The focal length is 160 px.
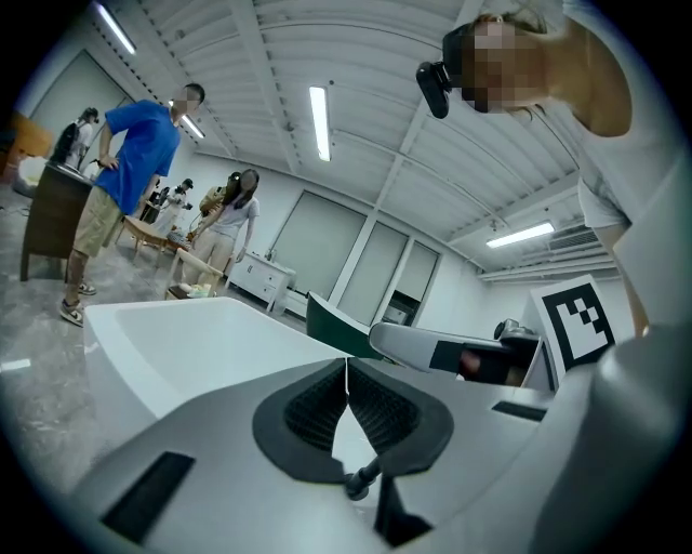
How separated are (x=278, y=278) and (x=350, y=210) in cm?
209.9

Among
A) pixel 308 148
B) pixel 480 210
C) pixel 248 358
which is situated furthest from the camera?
pixel 308 148

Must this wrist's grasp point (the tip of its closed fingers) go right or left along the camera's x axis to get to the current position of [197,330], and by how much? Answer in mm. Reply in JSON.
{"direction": "left", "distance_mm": 630}

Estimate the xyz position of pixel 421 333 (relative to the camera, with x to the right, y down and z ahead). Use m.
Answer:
(0.061, 0.045, 0.119)

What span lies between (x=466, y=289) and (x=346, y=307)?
2.816 m

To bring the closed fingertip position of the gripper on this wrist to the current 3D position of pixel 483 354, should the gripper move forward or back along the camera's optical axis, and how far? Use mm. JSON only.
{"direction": "back", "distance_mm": 24}

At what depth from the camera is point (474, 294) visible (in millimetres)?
3284

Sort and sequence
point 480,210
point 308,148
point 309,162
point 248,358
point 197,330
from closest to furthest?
1. point 197,330
2. point 248,358
3. point 480,210
4. point 308,148
5. point 309,162

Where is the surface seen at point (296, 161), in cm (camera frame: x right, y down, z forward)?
(-98.3, -238.7, 286.9)

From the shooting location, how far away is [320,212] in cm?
339.5

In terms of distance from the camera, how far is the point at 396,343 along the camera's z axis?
0.129m

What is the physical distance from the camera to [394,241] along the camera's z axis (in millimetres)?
3394

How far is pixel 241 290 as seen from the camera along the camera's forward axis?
2.889 meters

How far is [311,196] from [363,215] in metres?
1.246

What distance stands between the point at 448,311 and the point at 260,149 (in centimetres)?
556.4

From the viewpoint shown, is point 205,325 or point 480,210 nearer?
point 205,325

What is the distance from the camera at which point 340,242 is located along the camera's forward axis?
337.4 centimetres

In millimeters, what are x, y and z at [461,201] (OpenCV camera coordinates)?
(1836, -1204, 2123)

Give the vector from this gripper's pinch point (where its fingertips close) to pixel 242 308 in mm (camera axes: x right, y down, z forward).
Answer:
(-562, 115, 686)

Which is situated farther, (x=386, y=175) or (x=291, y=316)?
(x=291, y=316)

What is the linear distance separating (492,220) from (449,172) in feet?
2.965

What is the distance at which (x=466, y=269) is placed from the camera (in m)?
3.317

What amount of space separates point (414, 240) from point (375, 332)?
12.120ft

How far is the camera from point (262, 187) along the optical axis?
10.735 feet

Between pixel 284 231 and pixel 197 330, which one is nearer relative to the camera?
pixel 197 330

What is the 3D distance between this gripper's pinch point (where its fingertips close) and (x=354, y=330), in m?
1.691

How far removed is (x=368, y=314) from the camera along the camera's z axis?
3.293m
